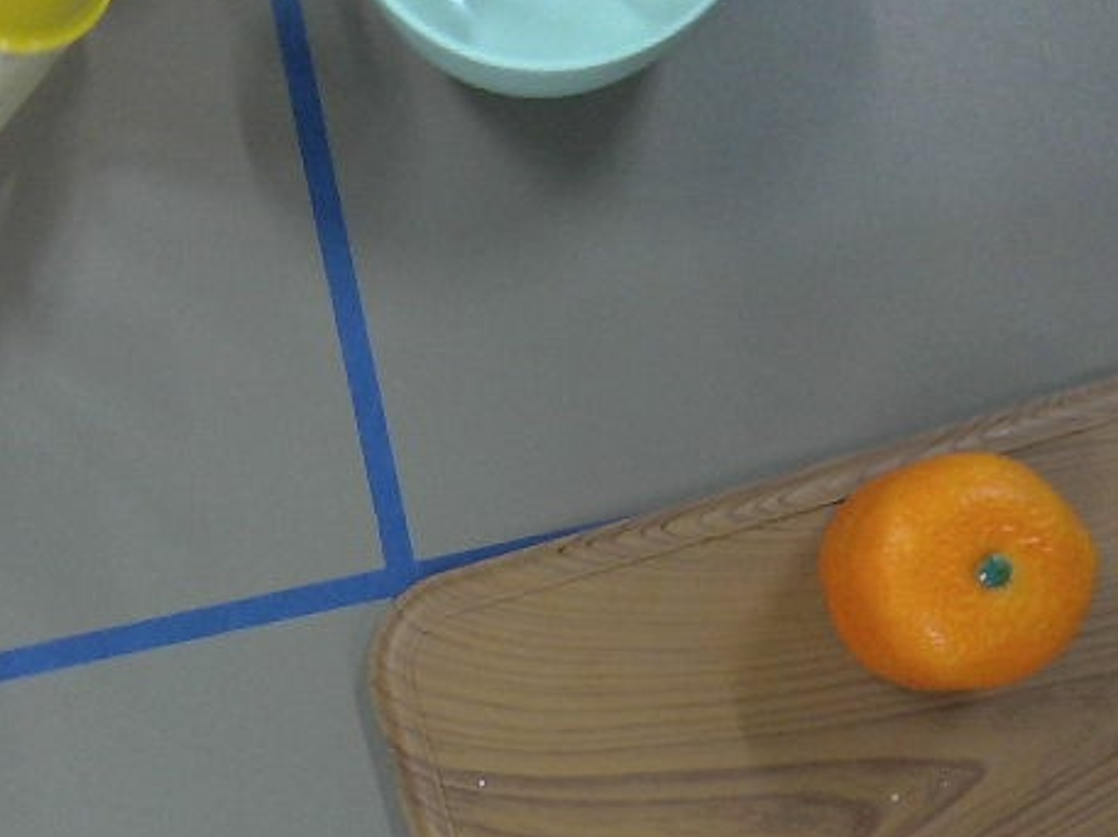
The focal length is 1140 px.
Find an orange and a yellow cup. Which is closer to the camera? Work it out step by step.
Orange: pixel (955, 566), depth ≈ 31.4 cm
Yellow cup: pixel (3, 23), depth ≈ 34.7 cm
Comparison: 31.4 < 34.7
Answer: orange
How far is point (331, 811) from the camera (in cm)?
37.4
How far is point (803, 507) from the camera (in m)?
0.37
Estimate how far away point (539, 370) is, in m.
0.38
